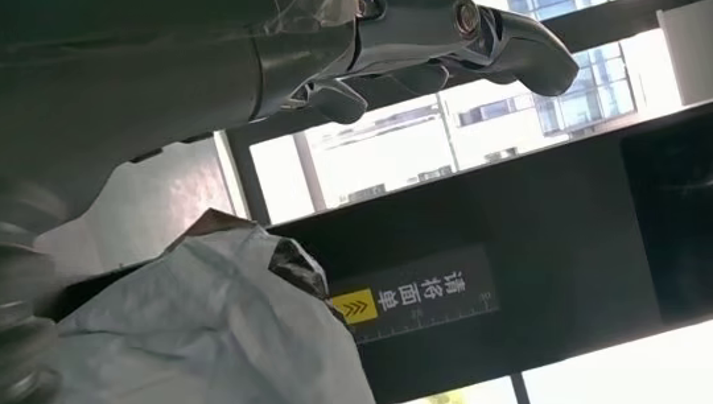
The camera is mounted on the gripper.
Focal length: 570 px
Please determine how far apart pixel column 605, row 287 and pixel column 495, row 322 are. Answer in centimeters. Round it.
Around 7 centimeters.

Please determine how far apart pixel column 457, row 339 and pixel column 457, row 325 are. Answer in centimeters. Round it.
Around 1 centimeter.

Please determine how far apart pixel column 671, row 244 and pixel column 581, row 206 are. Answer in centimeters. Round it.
Around 6 centimeters.

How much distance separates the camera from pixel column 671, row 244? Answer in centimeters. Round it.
I'd estimate 32 centimeters.

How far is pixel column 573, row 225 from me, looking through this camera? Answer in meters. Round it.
Somewhere near 0.33 meters.

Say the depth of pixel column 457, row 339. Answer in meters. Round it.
0.34 meters, roughly.

